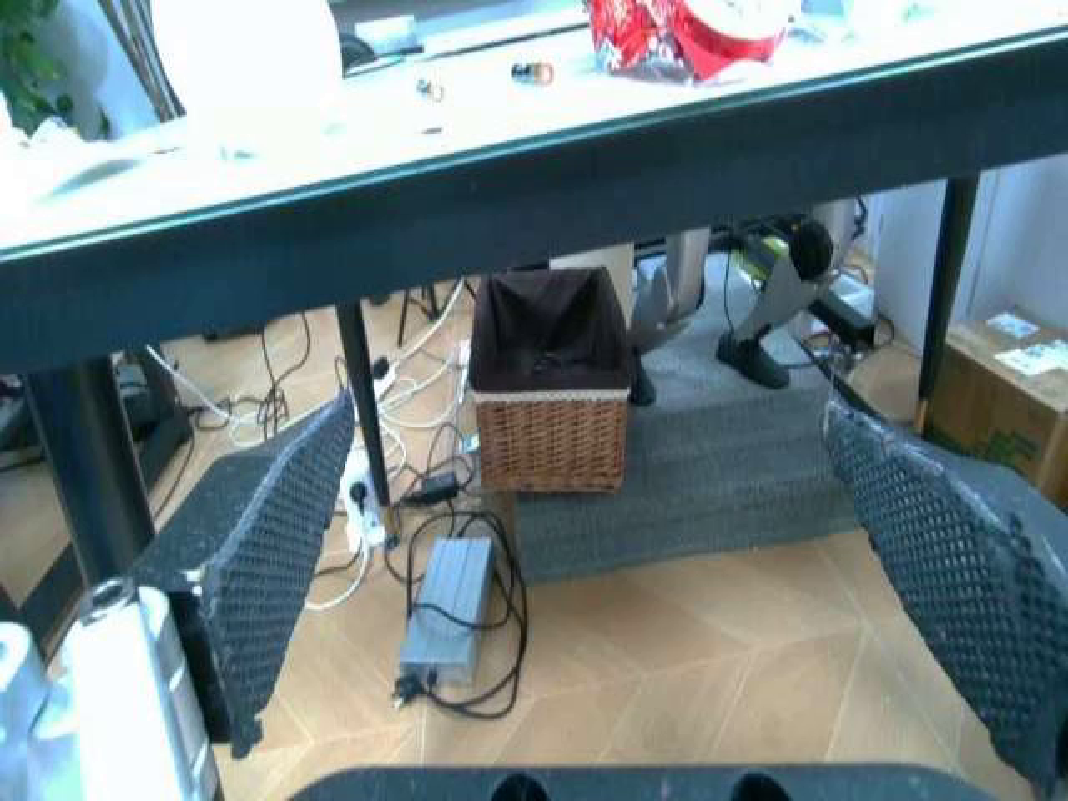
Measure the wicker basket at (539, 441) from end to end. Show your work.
True size ≈ 28.4 cm
Edge pixels: (481, 441), (624, 441)
Size in the image = 624 - 481 = 143 px
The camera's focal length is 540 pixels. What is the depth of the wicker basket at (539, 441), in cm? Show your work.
Depth = focal length * true size / size in the image = 540 * 28.4 / 143 = 107.2 cm
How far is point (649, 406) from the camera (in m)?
1.305
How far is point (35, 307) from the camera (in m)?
0.243
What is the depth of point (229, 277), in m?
0.244
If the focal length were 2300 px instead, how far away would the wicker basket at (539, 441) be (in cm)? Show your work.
Depth = focal length * true size / size in the image = 2300 * 28.4 / 143 = 456.8 cm
